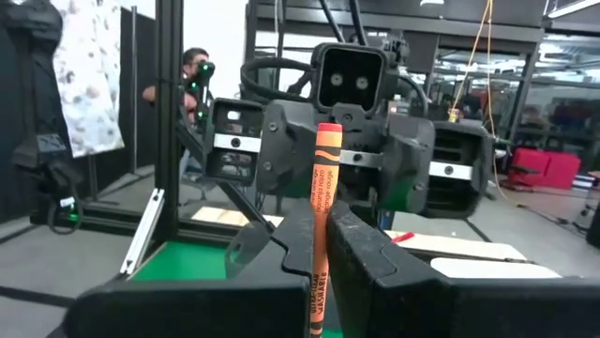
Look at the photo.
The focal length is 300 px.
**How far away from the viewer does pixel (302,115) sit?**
Relative to the camera, pixel (302,115) sits at a depth of 0.2 m.

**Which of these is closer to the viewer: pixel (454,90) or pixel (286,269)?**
Measured from the camera, the closer of pixel (454,90) and pixel (286,269) is pixel (286,269).

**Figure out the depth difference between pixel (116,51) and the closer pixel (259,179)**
Compared with pixel (259,179), pixel (116,51) is farther from the lens by 2.4 m.

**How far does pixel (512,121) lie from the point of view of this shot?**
Pixel (512,121) appears at a camera distance of 4.1 m.

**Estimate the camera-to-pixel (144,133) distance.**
The camera is separated from pixel (144,133) by 3.3 m.

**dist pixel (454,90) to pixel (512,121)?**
The real-world distance between pixel (454,90) and pixel (512,121) is approximately 0.9 m.

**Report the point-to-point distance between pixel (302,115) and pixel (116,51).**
Going straight from pixel (302,115) to pixel (116,51) covers 3.0 m.

